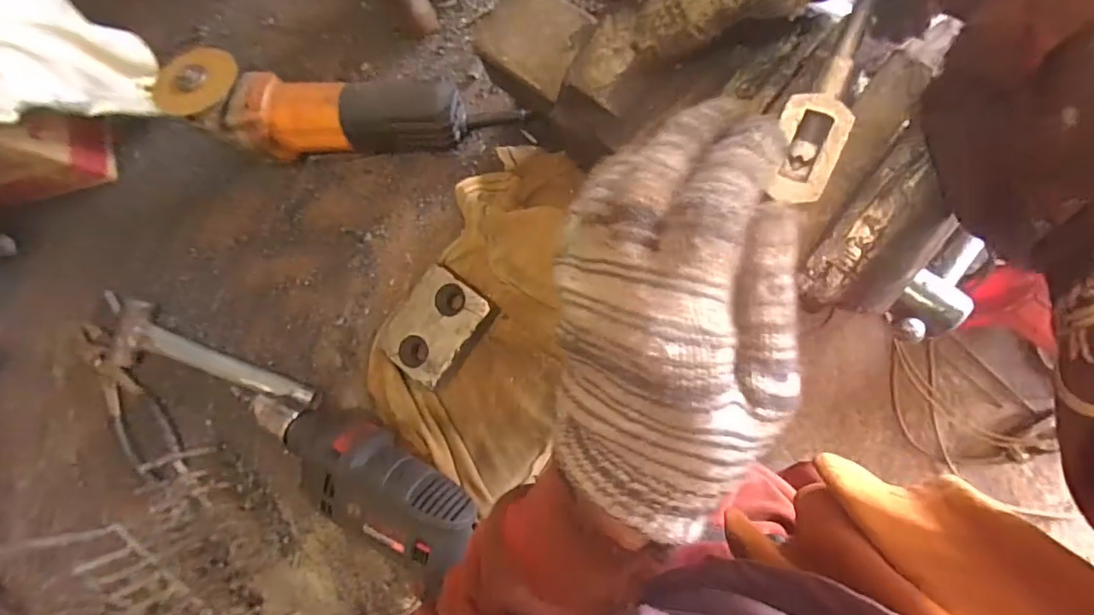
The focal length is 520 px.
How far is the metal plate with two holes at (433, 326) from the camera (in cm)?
50.3
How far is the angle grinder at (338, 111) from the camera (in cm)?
50.1
